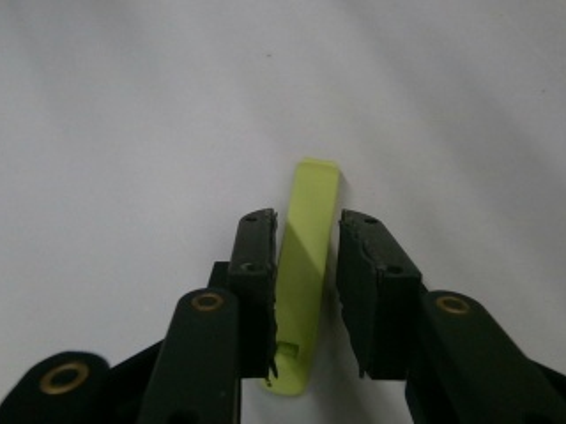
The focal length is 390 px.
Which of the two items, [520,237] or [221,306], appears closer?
[221,306]

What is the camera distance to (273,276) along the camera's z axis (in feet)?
0.251

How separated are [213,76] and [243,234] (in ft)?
0.255

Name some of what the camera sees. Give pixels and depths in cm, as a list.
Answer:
- small flat yellow-green strip (306, 257): 9.3 cm

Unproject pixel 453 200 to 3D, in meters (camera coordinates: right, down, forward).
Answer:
(0.053, -0.004, 0.122)

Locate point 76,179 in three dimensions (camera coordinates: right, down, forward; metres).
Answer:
(-0.069, -0.011, 0.126)

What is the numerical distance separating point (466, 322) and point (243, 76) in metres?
0.110

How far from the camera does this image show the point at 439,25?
0.144m

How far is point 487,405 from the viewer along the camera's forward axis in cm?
4.7

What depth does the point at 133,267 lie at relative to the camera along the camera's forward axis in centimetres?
11.6

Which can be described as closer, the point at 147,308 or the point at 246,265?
the point at 246,265

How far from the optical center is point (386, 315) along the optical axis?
7.1cm

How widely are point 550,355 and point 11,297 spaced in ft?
0.515

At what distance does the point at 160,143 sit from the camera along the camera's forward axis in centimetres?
13.0

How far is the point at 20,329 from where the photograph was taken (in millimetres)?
111

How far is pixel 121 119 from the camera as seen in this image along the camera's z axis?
0.437 ft

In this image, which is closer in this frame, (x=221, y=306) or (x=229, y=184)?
(x=221, y=306)

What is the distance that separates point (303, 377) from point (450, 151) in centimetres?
8.5
